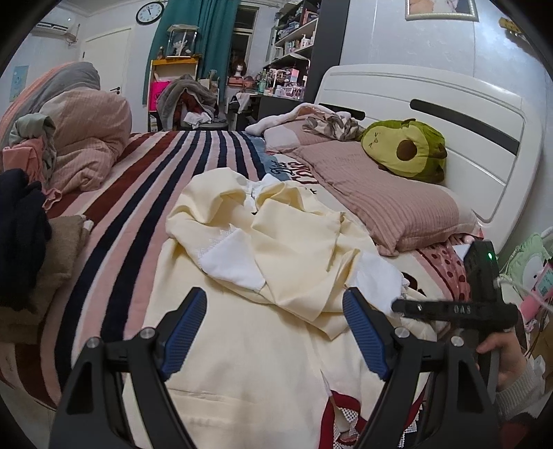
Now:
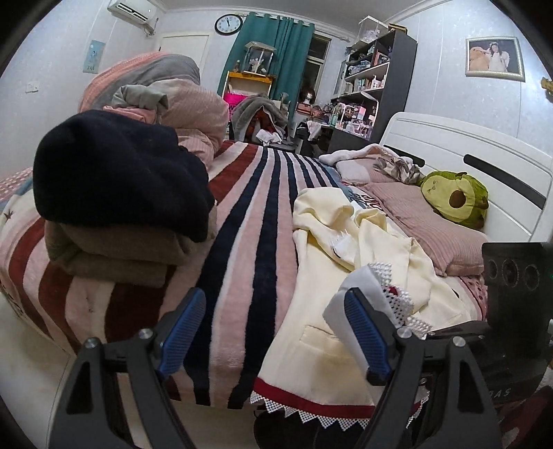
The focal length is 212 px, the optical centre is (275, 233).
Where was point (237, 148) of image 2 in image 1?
[153, 140]
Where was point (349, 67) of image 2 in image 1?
[278, 32]
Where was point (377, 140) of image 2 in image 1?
[311, 100]
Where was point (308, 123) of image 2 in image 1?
[238, 95]
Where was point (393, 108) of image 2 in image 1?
[326, 65]
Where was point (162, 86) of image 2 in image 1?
[52, 105]
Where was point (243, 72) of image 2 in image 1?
[167, 57]
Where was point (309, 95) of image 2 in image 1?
[240, 67]
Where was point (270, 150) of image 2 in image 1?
[191, 133]
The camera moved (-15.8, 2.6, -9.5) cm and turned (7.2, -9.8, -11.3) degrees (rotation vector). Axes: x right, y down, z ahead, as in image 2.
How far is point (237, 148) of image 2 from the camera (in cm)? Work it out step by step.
Same point in image 1: (153, 140)
Lens distortion: too large to triangulate
Depth ≈ 112.3 cm
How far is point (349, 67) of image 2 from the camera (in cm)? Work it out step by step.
Same point in image 1: (278, 32)
Lens distortion: too large to triangulate
Depth ≈ 199.3 cm
